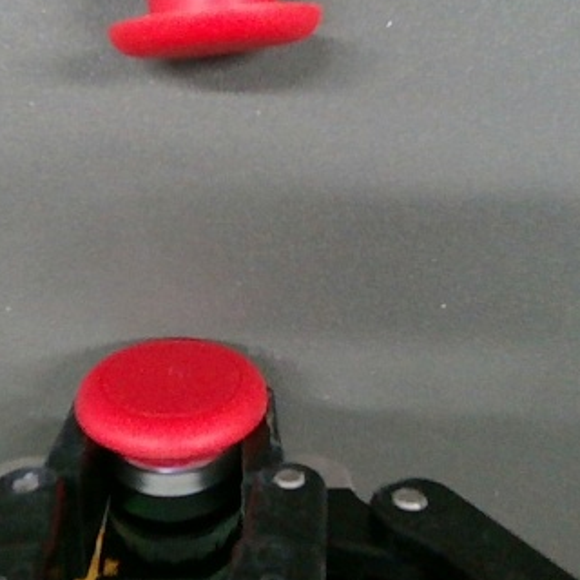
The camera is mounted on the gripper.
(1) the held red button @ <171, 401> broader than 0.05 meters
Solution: no
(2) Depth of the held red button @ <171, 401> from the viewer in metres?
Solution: about 0.137 meters
